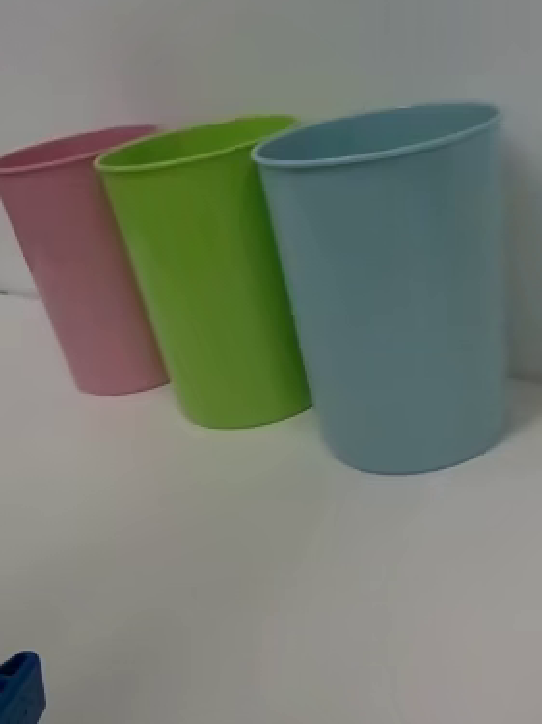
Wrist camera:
Please determine whether the surface at (238, 222) is closer to the camera than the surface at (485, 535).
no
does the surface at (76, 560) sit further than 0.97 meters away from the lens
no
Which is nearer in depth, the surface at (8, 638) or the surface at (504, 126)?
The surface at (8, 638) is closer.
how far is the surface at (485, 535) from the surface at (504, 126) in real life
Measure in metres.
Roughly 0.294 meters in a straight line.
The surface at (215, 607) is how far from the camera? Measure in metres.
I'd say 0.448 meters.
Please compute the straight-line distance between the surface at (76, 560) and the surface at (238, 222). Measure in metres.
approx 0.268 meters
Depth of the surface at (180, 549) from the viewer? Measure in metres.
It's 0.507 meters away.
